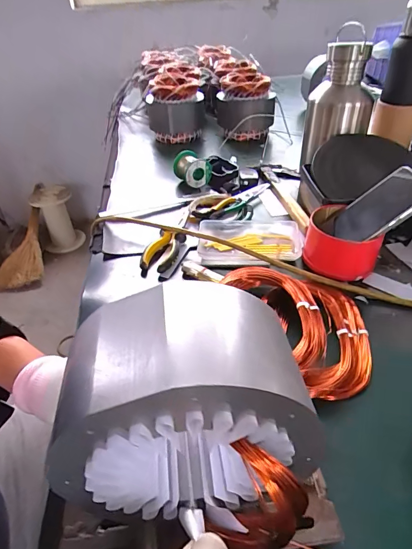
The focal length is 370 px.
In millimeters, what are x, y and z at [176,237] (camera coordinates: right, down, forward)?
(-46, -58, 587)

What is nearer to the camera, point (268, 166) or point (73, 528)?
point (73, 528)

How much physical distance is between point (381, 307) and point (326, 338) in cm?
12.2

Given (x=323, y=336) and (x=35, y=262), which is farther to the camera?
(x=35, y=262)

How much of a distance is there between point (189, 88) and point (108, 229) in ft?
1.654

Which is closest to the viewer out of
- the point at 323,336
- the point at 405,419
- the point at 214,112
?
the point at 405,419

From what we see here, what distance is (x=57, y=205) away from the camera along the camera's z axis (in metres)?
1.865

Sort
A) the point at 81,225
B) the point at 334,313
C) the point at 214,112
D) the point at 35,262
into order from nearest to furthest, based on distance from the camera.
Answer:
the point at 334,313
the point at 214,112
the point at 35,262
the point at 81,225

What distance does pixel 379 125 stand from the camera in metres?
0.794

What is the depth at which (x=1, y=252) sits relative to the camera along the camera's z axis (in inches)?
75.09

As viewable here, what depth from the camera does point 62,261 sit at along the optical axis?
6.301 ft

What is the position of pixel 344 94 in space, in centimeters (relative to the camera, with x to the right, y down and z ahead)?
(25.4, -33.0, 68.4)

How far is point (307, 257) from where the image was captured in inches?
22.03

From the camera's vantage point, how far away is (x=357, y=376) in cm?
39.2

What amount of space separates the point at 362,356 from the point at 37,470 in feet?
1.406

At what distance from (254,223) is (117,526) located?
46.0 cm

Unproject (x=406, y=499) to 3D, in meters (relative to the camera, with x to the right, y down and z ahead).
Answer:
(0.167, 0.186, 0.309)

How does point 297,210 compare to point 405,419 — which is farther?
point 297,210

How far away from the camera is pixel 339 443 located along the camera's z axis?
0.349 meters

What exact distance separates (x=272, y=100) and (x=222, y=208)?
1.445 feet

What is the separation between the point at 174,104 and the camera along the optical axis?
937 mm

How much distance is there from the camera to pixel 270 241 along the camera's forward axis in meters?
0.598

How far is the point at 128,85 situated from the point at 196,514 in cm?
124.3
